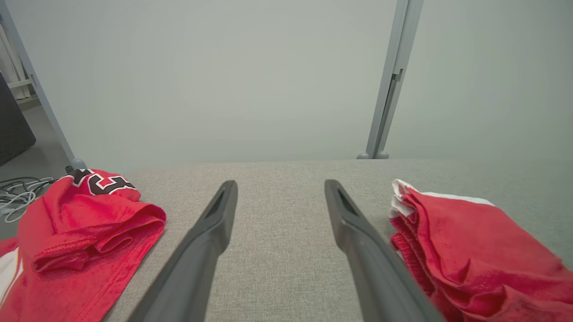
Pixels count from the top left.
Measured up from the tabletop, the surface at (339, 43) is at 210 mm.
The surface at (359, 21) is 262 mm above the tabletop.
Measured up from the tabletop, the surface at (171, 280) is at 137 mm.
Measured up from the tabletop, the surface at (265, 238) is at 0 mm.
